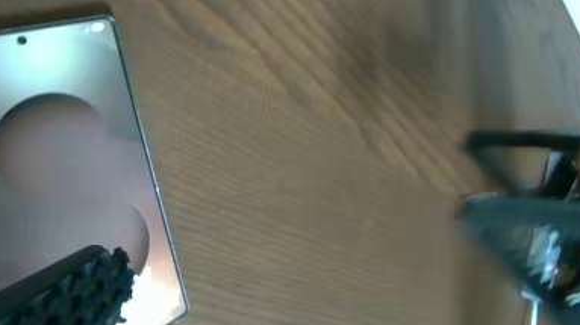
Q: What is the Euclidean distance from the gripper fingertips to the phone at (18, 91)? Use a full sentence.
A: The gap between the jaw tips and the phone at (18, 91) is about 17.6 cm.
